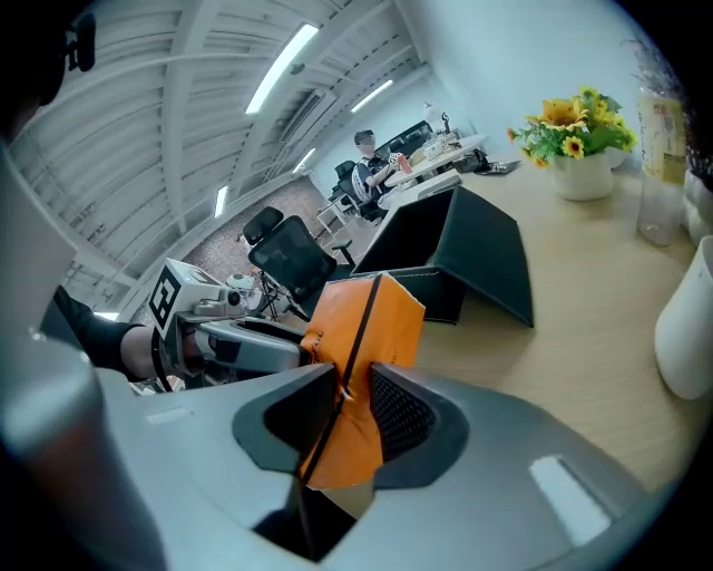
- Camera-to-pack near 361,328 range in cm?
- 11.0cm
- In terms of distance to the camera, which is greater: the spot at pixel 286,203 or the spot at pixel 443,158?
- The spot at pixel 286,203
- Next, the distance between the pack near 361,328 and the spot at pixel 235,255. (in cm)
- 533.0cm
- Distance of the spot at pixel 286,203 relative to the spot at pixel 374,252 in cm?
- 556.6cm
